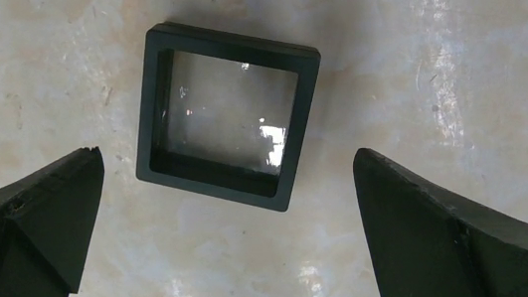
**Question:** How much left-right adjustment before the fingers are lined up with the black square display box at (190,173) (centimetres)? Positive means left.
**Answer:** +1.6

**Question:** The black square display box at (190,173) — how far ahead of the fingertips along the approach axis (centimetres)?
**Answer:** 1.8

